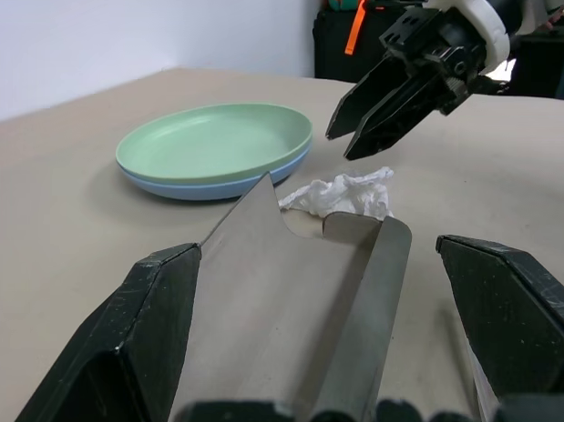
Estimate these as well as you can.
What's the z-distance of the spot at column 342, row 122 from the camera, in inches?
About 10.6 inches.

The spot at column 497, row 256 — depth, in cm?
About 7.7 centimeters.

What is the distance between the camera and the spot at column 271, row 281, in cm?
About 21.0 centimeters.

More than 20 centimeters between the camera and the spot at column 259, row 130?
Yep.

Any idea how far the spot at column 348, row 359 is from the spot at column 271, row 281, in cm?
About 8.1 centimeters.

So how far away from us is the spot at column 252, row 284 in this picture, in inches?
About 8.3 inches.

